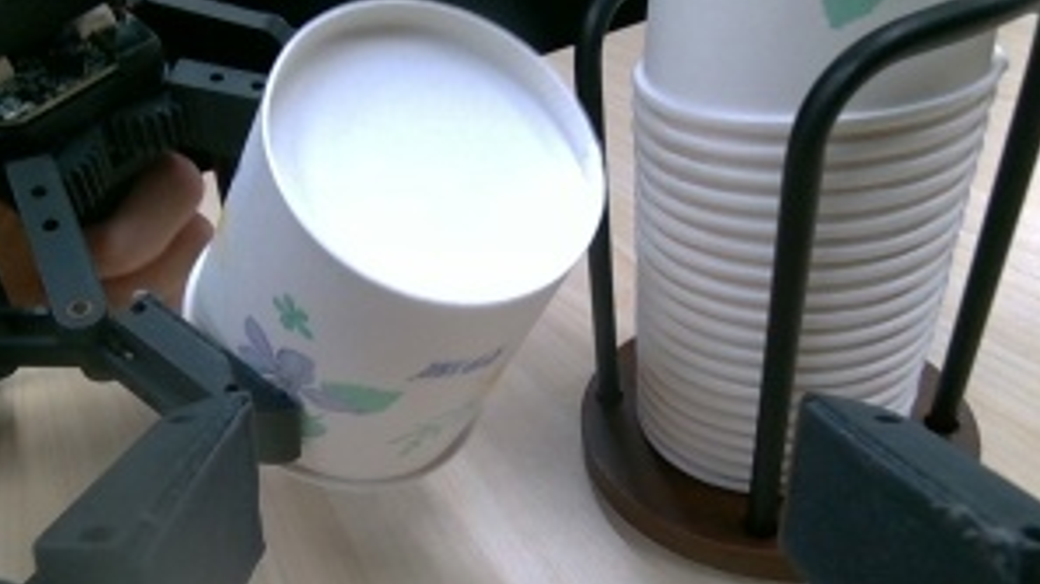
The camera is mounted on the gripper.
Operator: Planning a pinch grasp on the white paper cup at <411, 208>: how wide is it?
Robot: around 0.051 m
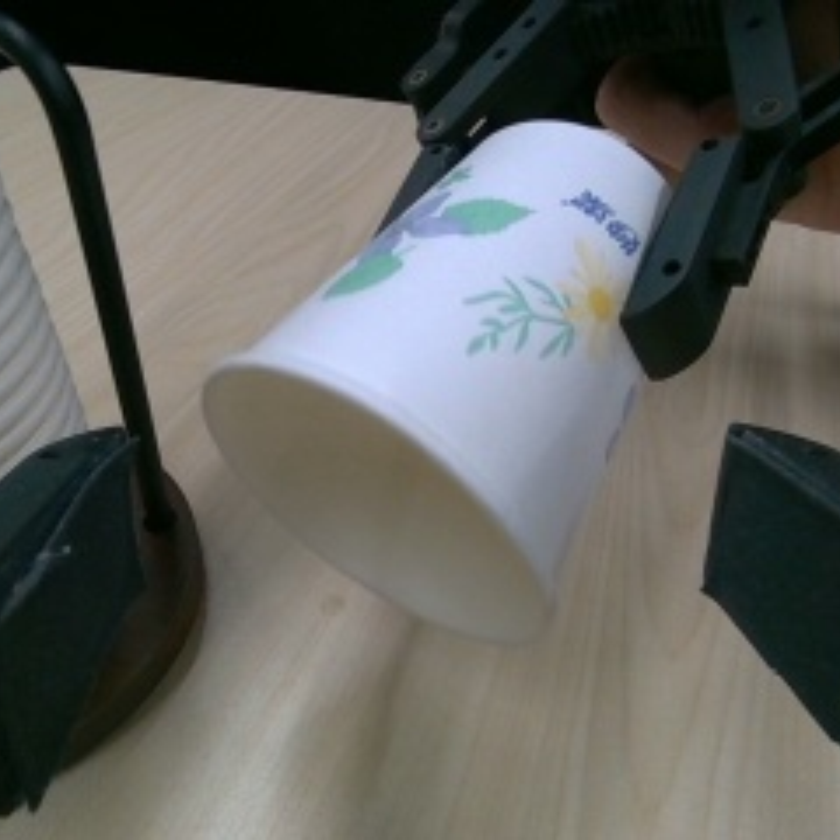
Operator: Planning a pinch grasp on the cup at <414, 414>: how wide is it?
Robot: around 0.057 m
